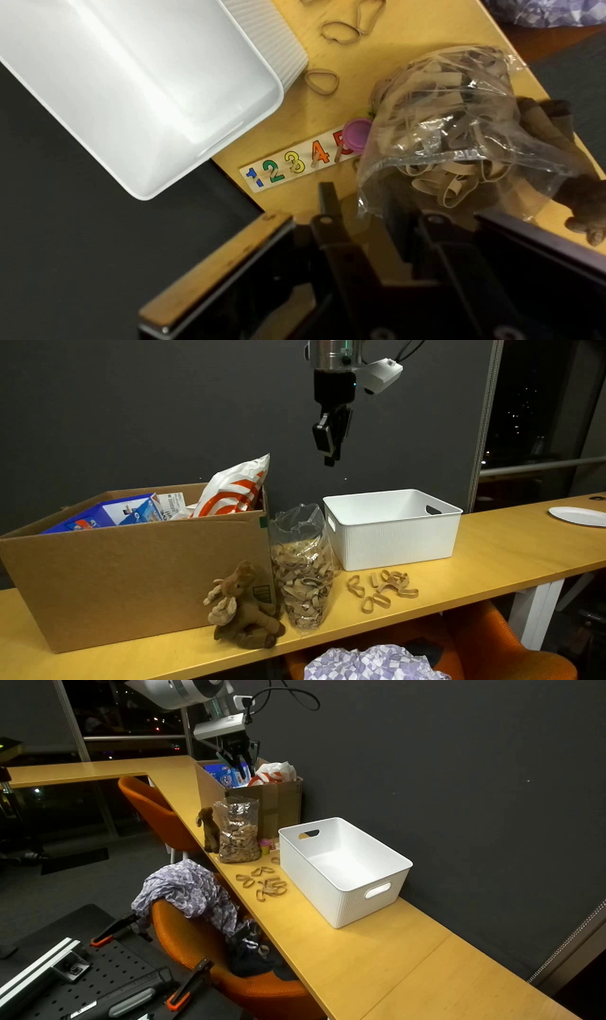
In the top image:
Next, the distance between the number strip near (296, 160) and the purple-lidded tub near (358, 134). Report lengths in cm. approx 13.6 centimetres
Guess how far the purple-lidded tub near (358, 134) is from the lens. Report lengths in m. The purple-lidded tub near (358, 134) sits about 0.480 metres away.
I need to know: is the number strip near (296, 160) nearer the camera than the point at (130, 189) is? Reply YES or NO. NO
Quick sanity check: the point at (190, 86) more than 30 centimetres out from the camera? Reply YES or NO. YES
